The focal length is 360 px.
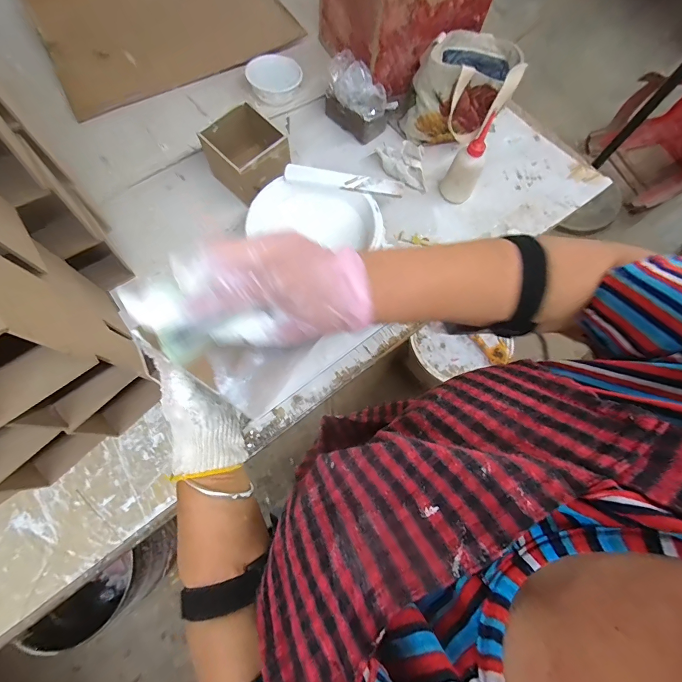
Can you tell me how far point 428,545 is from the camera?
179mm

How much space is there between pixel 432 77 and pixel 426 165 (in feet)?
0.533

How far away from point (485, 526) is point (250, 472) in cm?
113.9

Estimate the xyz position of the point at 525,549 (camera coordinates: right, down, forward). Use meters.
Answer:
(0.085, 0.096, 0.167)

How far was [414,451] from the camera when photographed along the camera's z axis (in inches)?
8.48

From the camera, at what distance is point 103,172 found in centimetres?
70.9

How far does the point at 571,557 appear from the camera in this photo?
0.156 m

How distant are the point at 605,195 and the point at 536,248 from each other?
1.632 m

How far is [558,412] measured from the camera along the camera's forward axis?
20.3 centimetres

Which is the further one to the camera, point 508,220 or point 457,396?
point 508,220

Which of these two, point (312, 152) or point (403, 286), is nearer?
point (403, 286)

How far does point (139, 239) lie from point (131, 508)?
0.468 m

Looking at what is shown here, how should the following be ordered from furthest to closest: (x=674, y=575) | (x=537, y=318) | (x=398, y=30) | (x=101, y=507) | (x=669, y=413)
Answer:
1. (x=398, y=30)
2. (x=101, y=507)
3. (x=537, y=318)
4. (x=669, y=413)
5. (x=674, y=575)

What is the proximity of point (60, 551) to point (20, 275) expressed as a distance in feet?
1.369

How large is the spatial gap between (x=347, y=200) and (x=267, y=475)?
933 millimetres

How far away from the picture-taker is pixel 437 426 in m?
0.243

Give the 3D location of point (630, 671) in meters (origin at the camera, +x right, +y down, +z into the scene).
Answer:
(0.097, 0.111, 0.122)

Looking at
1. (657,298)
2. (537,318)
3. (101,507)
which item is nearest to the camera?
(657,298)

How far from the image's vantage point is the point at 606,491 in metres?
0.153

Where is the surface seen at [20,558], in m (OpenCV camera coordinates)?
(-0.456, 0.310, 0.517)

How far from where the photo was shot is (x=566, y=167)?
75.8cm

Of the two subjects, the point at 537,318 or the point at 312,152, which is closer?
the point at 537,318

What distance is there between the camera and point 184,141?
740mm
